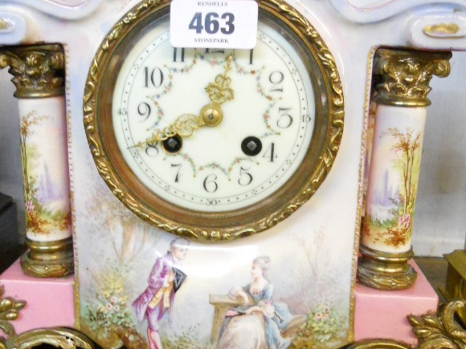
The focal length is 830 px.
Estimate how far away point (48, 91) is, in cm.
38.8
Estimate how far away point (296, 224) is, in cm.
38.8
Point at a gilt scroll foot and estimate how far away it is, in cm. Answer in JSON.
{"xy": [6, 346], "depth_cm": 39.9}
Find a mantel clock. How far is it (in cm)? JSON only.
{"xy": [219, 140], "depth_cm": 38.2}
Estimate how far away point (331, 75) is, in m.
0.368
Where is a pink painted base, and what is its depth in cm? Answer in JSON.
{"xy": [368, 306], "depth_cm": 38.9}
